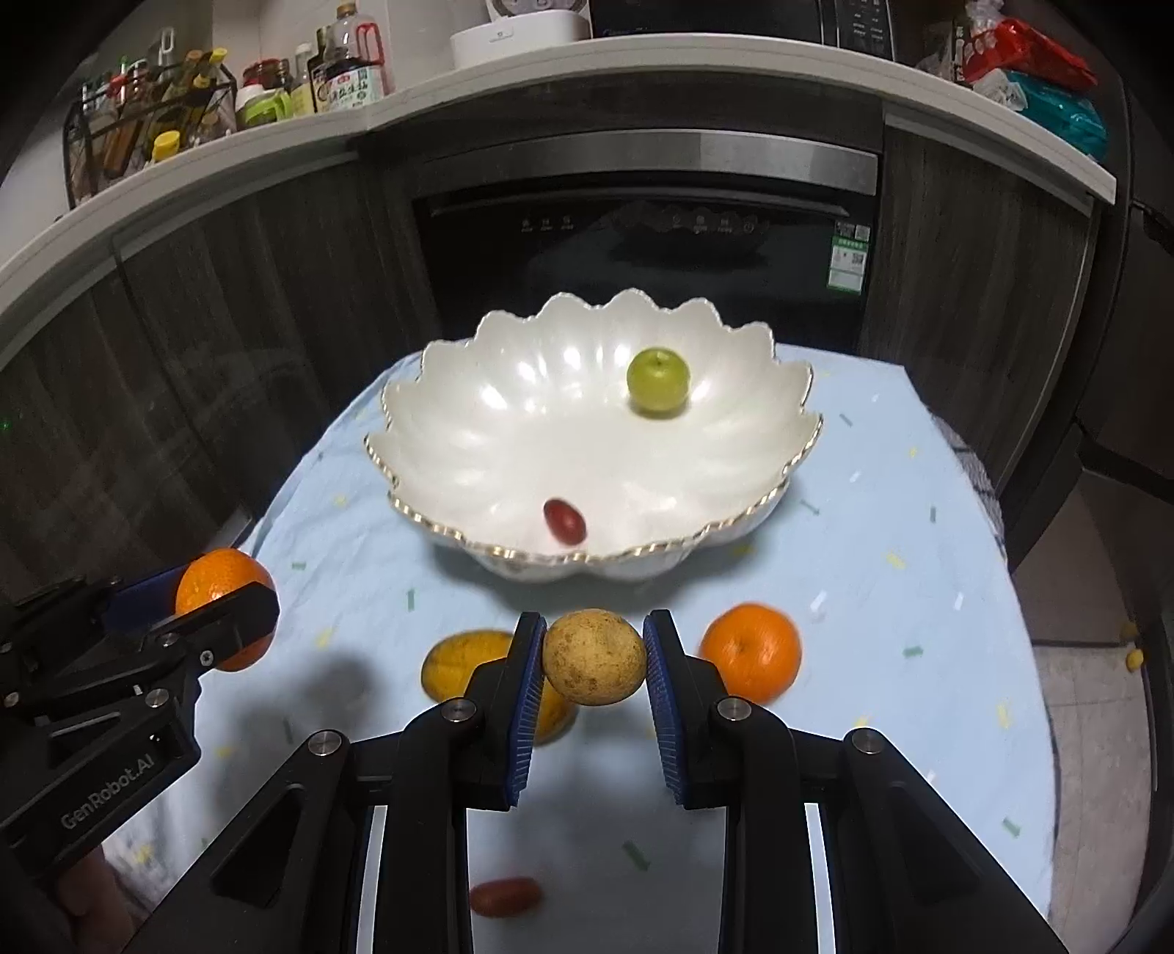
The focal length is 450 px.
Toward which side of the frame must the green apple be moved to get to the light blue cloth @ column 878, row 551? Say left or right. right
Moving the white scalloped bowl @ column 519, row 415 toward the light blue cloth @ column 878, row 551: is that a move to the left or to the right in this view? right
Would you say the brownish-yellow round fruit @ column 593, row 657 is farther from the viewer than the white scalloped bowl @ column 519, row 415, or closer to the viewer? closer
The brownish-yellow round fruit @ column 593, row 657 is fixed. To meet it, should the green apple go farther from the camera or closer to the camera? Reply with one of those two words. closer
